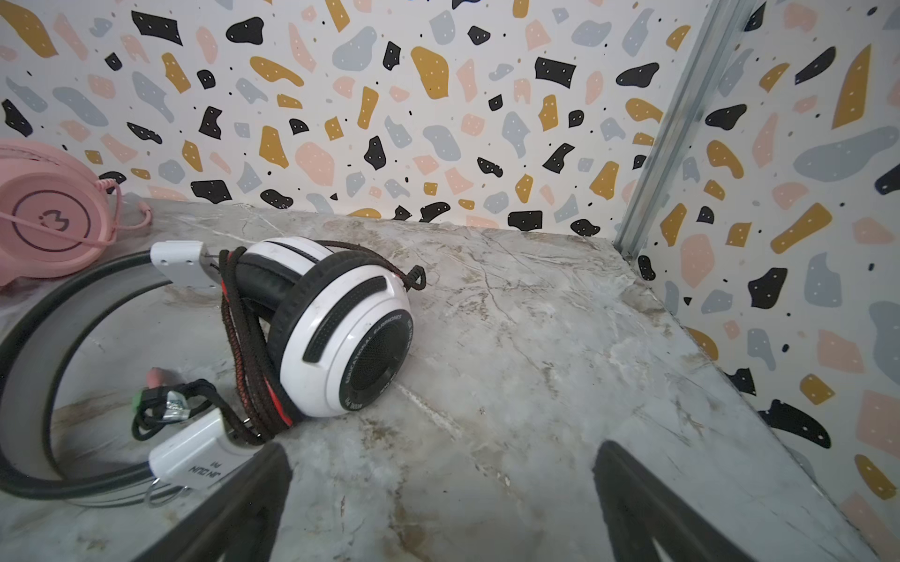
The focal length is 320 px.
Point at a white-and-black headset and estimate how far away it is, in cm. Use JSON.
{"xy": [329, 299], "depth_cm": 17.5}
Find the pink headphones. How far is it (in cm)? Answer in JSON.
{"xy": [70, 207], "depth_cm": 29.9}
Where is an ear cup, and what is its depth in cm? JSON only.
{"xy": [339, 262], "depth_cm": 19.3}
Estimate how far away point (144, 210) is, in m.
0.42
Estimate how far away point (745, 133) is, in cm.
35.3
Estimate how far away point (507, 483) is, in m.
0.20
